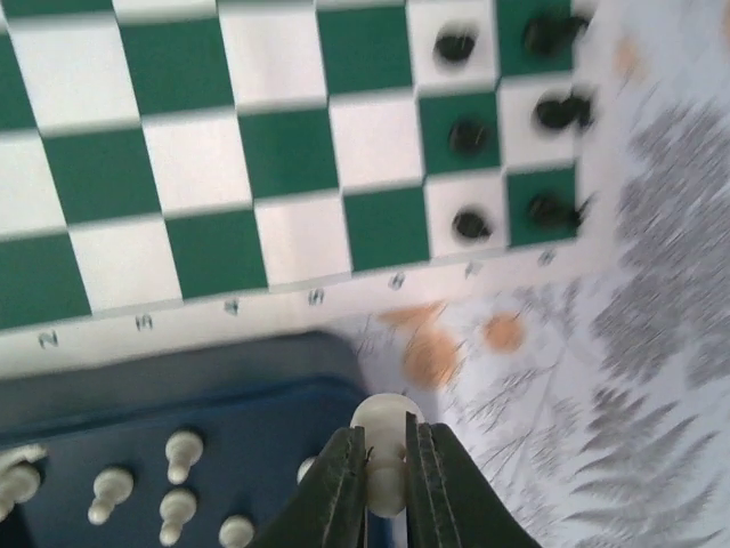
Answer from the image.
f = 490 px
Q1. Using depth, how far is the cream pawn near (388,411) from the dark blue tray near (128,383)? Measure in inches. Tell me briefly.
A1. That's roughly 5.2 inches.

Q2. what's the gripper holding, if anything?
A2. it seems to be holding a cream-colored chess piece.

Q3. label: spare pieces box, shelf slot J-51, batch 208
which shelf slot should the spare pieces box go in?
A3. it should go in slot J-51.

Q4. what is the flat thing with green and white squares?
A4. it's a chessboard.

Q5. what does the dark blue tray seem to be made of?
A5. it looks like it's made of plastic.

Q6. I'm trying to figure out if the dark blue tray near (128,383) or the cream pawn near (388,411) is closer to the camera. Which? Tell me briefly.
A6. The closer one is the cream pawn.

